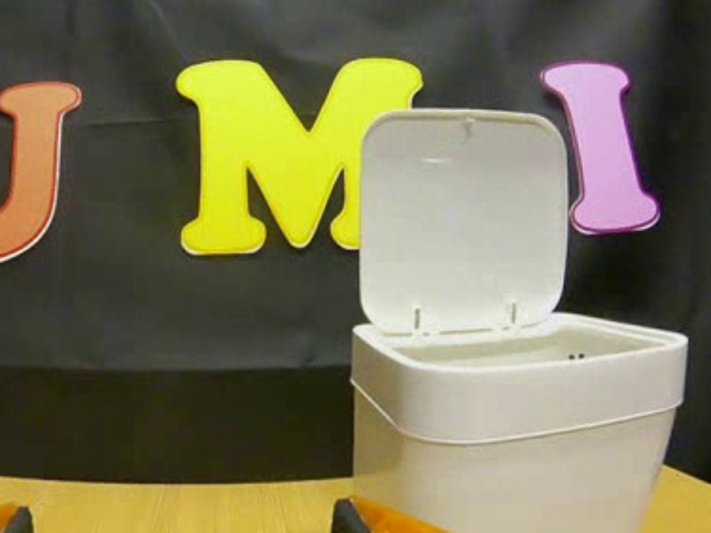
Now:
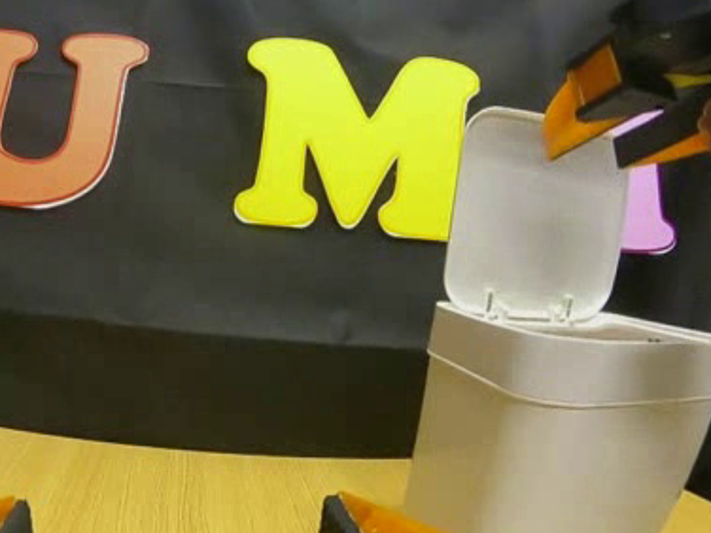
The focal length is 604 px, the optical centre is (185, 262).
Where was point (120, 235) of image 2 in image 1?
[73, 280]
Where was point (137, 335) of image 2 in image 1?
[100, 376]
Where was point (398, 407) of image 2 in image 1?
hidden
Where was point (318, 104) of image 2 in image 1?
[254, 124]
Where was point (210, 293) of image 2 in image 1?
[168, 328]
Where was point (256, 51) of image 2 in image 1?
[185, 79]
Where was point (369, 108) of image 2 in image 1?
[307, 121]
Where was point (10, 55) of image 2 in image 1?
out of view
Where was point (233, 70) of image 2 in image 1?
[165, 102]
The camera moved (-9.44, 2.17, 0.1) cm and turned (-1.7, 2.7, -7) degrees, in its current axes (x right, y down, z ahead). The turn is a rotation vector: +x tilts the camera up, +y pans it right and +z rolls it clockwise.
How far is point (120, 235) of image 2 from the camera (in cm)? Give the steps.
Match in image 1: (73, 280)
Lens distortion: small
Without the rotation = (73, 280) rotated by (1.7, -2.7, 7) degrees = (43, 247)
Parallax in x = 43 - 120 = -77 px
Pixels from centre = 43 - 185 = -142 px
Depth = (focal length * move right - pixels from centre * move ahead) / parallax = (604 * (-9.44) - (-142) * 0.1) / (-77) = (-5701.76 - (-14.2)) / (-77) = -5687.56 / (-77) = 73.9 cm
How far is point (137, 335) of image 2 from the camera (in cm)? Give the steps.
Match in image 1: (100, 376)
Lens distortion: too large to triangulate
Depth ~ 70.8 cm
